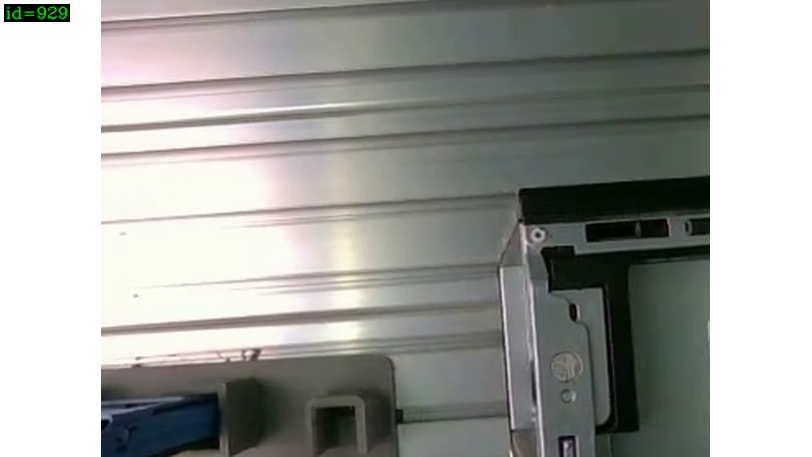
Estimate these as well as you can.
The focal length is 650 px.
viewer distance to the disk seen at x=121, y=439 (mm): 249
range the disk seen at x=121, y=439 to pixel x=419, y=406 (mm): 165
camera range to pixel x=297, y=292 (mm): 383
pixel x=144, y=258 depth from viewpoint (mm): 396
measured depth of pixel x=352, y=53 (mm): 401
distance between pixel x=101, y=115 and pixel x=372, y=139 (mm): 160
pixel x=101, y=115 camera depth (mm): 411
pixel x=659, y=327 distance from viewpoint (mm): 207
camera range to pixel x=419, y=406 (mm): 366
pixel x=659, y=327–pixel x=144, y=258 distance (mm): 301
